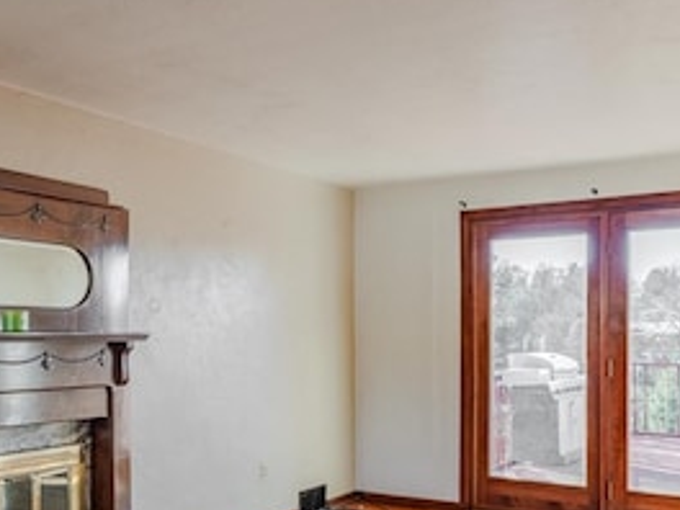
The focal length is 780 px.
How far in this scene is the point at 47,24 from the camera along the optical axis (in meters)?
2.93

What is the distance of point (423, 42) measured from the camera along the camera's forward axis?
3.16 m

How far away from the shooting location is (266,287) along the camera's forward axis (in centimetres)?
523

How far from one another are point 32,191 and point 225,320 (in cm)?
155

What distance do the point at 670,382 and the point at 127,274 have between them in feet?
11.2

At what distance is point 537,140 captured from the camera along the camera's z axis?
15.4 feet

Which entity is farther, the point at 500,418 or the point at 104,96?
the point at 500,418

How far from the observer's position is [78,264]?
12.7ft

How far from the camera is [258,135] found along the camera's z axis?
455cm

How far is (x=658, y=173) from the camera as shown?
515 centimetres

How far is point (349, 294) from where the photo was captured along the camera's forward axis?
6.15 meters

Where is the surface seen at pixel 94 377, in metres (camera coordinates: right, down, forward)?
(-1.21, 0.60, 3.72)

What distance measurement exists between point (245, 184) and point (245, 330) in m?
0.95

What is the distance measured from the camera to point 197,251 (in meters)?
4.64

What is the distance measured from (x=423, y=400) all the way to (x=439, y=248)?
114 cm

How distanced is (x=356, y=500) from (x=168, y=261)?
2.64 metres

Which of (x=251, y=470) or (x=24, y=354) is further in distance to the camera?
(x=251, y=470)

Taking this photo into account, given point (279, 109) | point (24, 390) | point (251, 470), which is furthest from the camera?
point (251, 470)

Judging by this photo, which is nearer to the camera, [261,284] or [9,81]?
[9,81]

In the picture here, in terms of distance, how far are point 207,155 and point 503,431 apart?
2.83 m

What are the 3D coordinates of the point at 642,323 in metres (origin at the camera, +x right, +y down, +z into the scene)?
(1.95, 0.46, 5.13)

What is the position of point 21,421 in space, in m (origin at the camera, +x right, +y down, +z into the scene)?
(-1.42, 0.74, 3.35)

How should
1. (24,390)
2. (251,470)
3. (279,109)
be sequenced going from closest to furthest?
(24,390)
(279,109)
(251,470)
